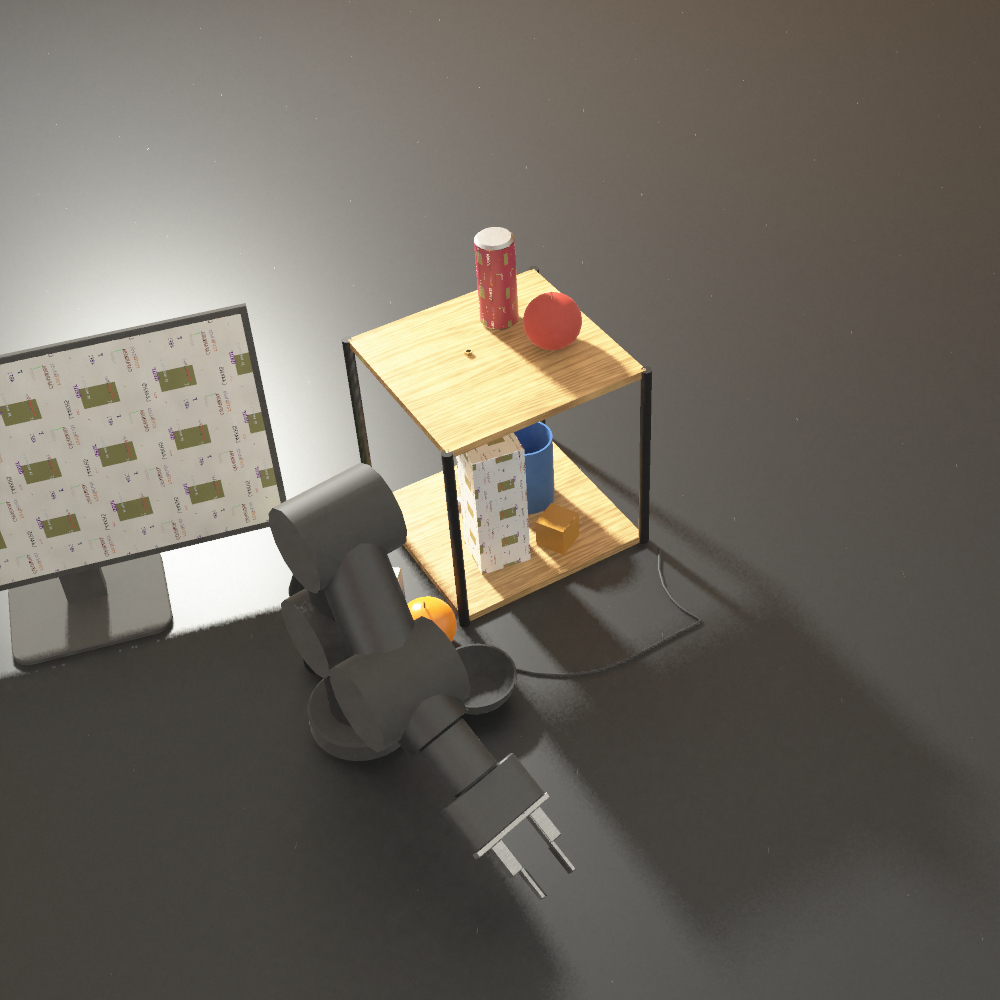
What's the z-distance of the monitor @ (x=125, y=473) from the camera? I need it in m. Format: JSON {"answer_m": 1.94}
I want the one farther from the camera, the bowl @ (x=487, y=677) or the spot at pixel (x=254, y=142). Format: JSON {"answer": "spot at pixel (x=254, y=142)"}
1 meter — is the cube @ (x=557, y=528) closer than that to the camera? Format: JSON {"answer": false}
